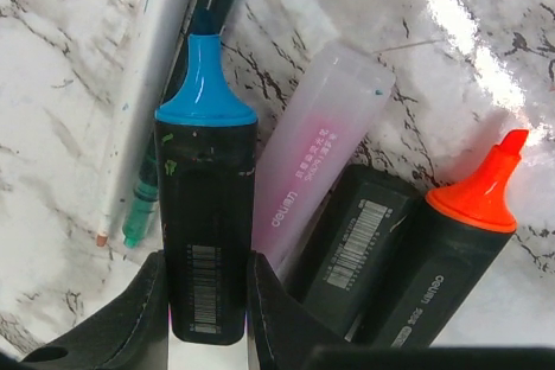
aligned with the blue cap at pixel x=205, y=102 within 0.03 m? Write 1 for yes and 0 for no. 0
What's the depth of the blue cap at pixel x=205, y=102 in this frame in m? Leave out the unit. 0.117
